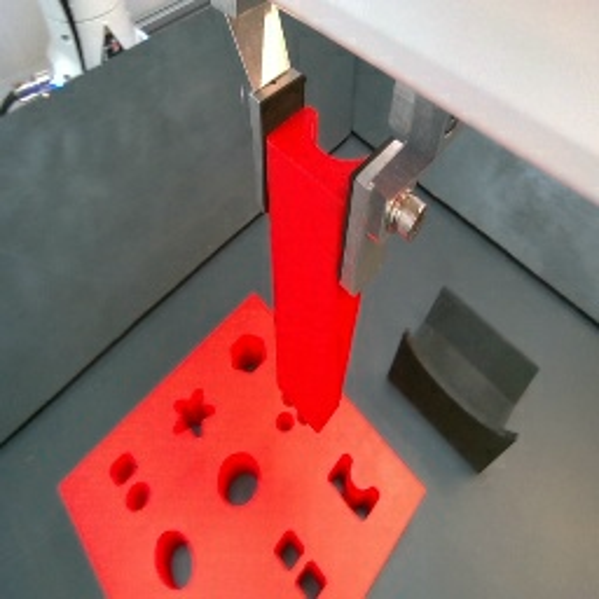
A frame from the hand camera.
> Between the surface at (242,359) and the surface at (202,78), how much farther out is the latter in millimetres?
Around 64 millimeters.
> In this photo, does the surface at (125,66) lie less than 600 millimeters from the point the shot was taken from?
Yep.
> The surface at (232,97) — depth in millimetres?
Around 491 millimeters.
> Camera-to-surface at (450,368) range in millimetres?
Around 417 millimeters.
